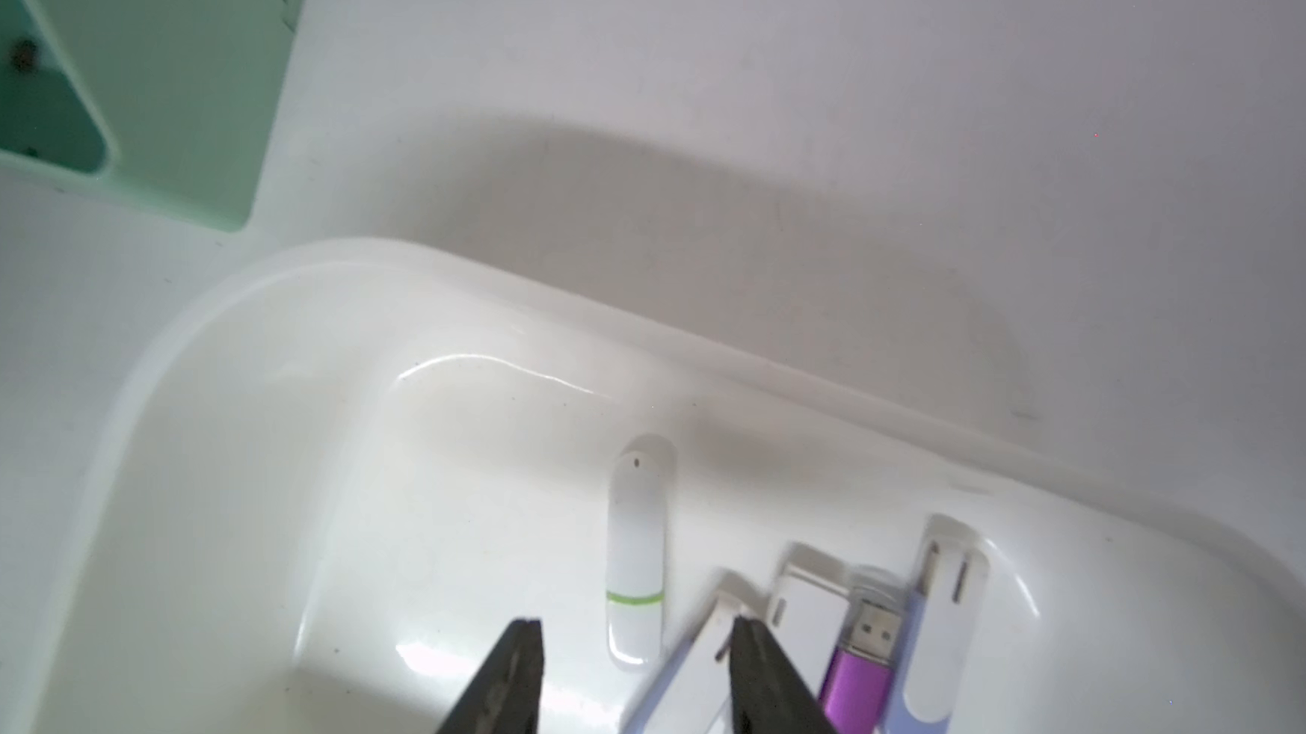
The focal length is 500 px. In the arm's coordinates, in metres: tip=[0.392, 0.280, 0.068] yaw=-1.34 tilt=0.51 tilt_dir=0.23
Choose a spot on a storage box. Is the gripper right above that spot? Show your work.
Storage box: pixel (214, 498)
Where the gripper would land: (626, 555)
Error right in the picture ≈ -0.099 m
Error up in the picture ≈ 0.020 m
Picture right, in the arm's axes = (cos(yaw), sin(yaw)) = (cos(-1.34), sin(-1.34)) = (0.229, -0.973)
Picture up, in the arm's axes = (-sin(yaw), cos(yaw)) = (0.973, 0.229)
Move = error right × picture right + error up × picture up = -0.099 × (0.229, -0.973) + 0.020 × (0.973, 0.229) = (-0.003, 0.101) m
Target = tip + move = (0.392, 0.280) + (-0.003, 0.101) = (0.389, 0.381) m
Length of the move = √((-0.003)² + 0.101²) = 0.101 m
Lined up (within 0.02 m)? 0.101 ≥ 0.02, so no
